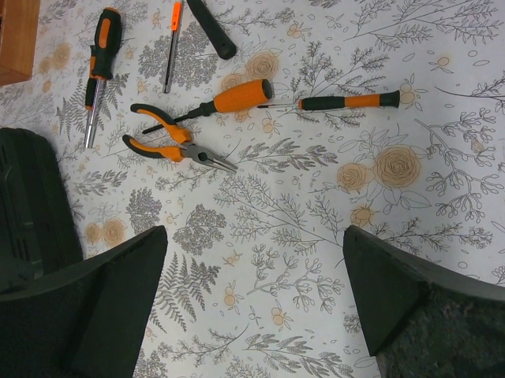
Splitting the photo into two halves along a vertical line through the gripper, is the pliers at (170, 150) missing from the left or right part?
Right.
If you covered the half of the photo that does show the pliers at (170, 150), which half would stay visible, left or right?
Right.
